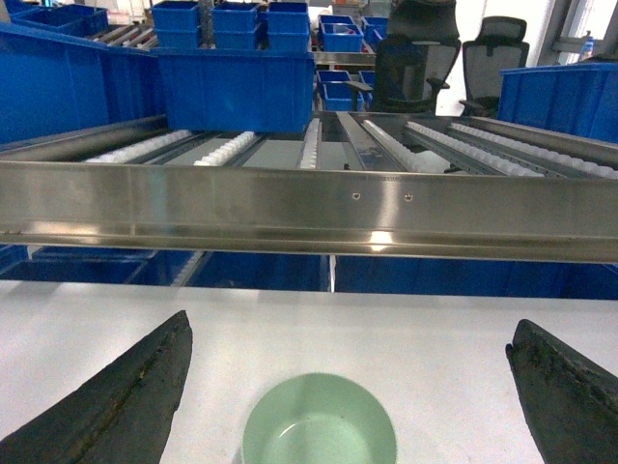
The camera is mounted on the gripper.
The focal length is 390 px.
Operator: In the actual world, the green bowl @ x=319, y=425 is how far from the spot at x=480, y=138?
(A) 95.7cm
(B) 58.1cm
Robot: A
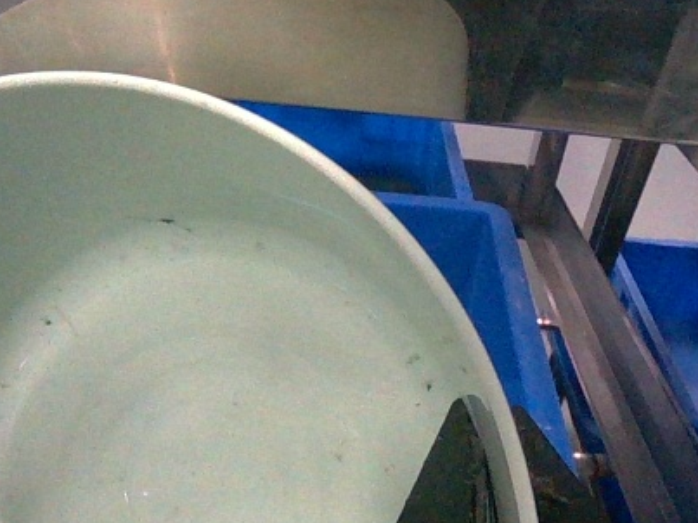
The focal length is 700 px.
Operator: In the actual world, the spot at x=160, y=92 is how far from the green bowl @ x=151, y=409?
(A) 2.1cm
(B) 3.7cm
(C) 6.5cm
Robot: C
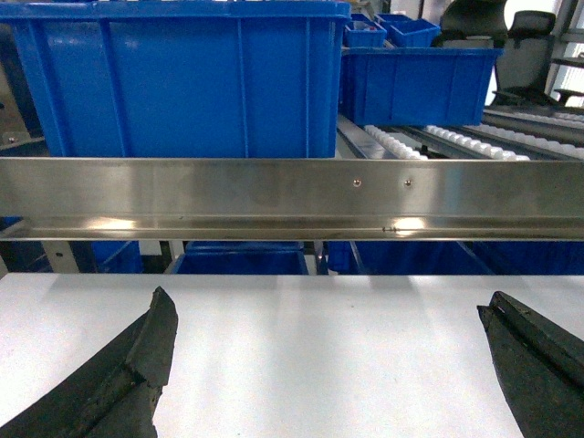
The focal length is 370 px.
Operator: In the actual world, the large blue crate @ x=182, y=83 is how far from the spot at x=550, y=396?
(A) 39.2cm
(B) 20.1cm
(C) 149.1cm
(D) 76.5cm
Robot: A
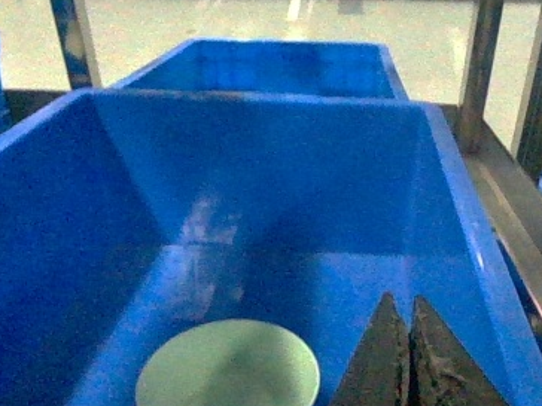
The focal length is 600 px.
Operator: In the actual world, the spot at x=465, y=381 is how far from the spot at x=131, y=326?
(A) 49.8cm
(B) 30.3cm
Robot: A
